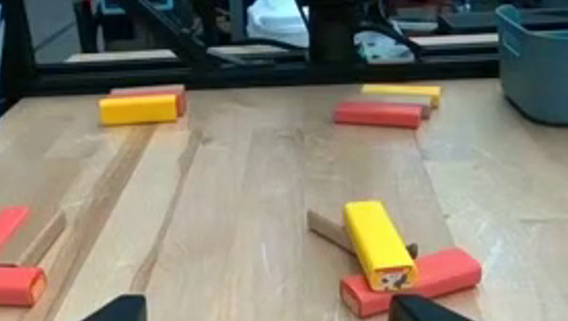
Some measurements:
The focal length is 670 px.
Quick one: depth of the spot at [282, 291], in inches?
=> 14.9
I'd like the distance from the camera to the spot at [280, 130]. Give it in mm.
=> 612
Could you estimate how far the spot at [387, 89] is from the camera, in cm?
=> 67.3
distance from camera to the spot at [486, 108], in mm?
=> 645
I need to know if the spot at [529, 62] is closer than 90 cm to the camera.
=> Yes
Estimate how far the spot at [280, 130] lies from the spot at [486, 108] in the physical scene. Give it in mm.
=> 194
